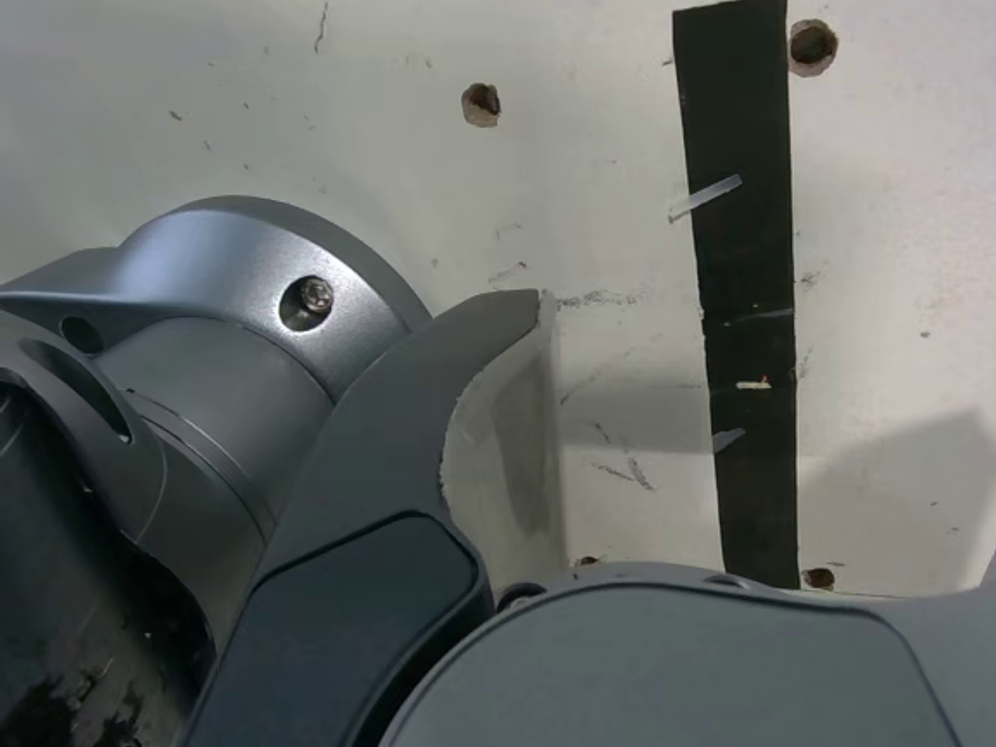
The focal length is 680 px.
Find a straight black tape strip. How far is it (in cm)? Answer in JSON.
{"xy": [746, 294], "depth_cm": 14.9}
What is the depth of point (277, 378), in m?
0.159
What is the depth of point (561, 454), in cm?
18.7
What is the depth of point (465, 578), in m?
0.067
